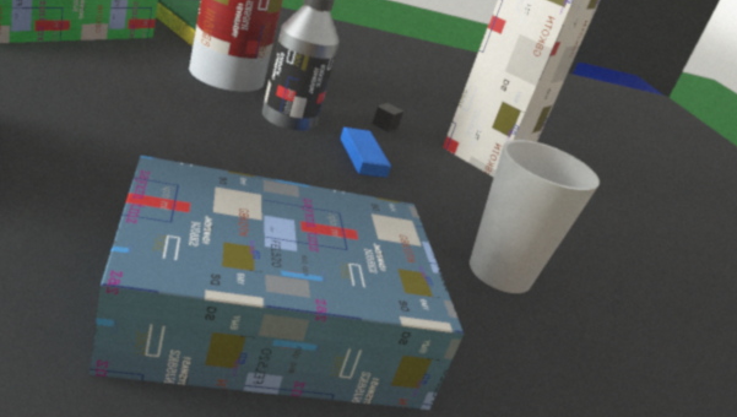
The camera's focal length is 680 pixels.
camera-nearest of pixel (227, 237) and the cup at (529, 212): pixel (227, 237)
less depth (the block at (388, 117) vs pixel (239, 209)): pixel (239, 209)
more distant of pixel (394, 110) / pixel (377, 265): pixel (394, 110)
